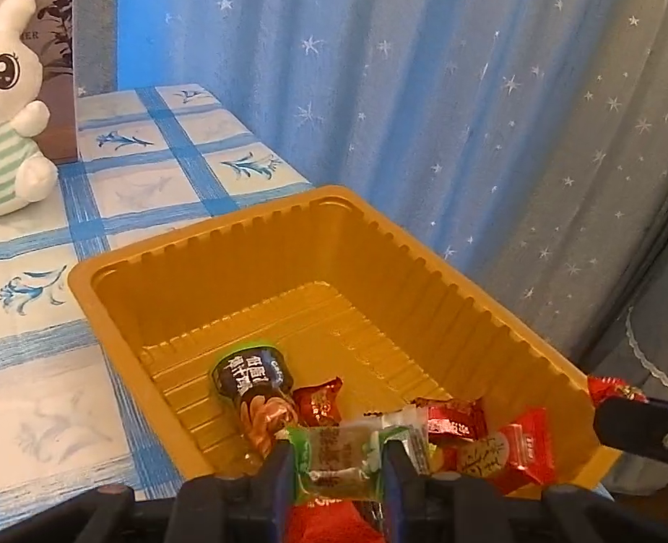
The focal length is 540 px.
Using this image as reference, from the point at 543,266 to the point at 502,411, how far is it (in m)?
0.942

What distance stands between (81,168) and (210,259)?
24.2 centimetres

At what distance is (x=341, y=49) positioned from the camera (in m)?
0.725

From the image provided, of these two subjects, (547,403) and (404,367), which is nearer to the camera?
(547,403)

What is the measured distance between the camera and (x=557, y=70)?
2.806 feet

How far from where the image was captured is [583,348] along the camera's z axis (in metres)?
1.306

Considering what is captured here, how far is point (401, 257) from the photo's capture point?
36.5 centimetres

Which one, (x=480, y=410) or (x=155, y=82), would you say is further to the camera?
(x=155, y=82)

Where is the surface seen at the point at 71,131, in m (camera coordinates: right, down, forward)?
(-0.257, -0.142, 0.477)

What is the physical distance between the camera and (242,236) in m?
0.356

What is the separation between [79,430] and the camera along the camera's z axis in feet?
0.911

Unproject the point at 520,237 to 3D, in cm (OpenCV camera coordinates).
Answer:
(41.2, -8.1, 115.1)

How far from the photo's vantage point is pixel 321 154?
2.695 ft

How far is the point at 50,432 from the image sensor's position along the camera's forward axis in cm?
27.2

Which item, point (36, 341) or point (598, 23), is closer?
point (36, 341)

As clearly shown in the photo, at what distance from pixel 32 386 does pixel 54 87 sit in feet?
0.964

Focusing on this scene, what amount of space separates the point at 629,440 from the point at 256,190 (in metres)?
0.405

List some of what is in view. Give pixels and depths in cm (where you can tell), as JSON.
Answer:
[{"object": "green-ended clear candy", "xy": [334, 461]}, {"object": "orange plastic tray", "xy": [500, 327], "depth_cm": 31.7}, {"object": "grey box", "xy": [56, 45], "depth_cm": 41.7}]
